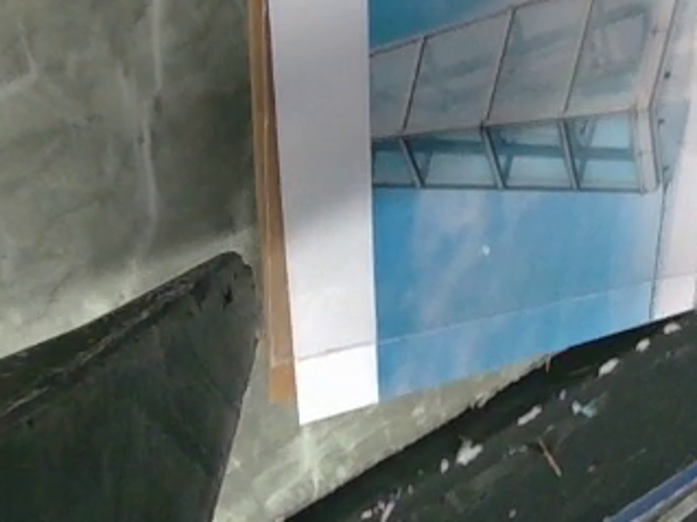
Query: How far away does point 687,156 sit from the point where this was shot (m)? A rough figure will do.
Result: Around 0.17m
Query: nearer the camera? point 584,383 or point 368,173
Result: Point 368,173
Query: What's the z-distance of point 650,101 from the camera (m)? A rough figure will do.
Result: Around 0.16m
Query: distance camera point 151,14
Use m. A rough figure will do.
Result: Around 0.14m
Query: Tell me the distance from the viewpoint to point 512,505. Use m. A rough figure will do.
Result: Around 0.24m
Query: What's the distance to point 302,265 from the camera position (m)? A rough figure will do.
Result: Around 0.16m
